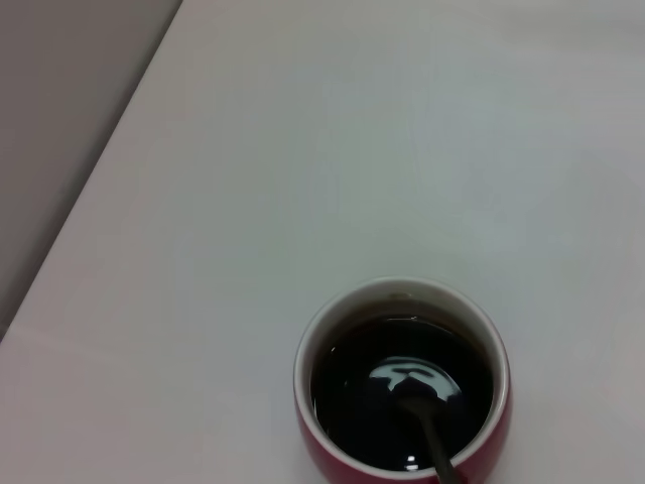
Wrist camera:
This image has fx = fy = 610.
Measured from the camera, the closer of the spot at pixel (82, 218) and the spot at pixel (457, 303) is the spot at pixel (457, 303).
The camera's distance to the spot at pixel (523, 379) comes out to 0.310 m.
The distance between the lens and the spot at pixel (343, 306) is 0.257 m.
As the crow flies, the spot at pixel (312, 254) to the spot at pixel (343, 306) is 0.105 m.
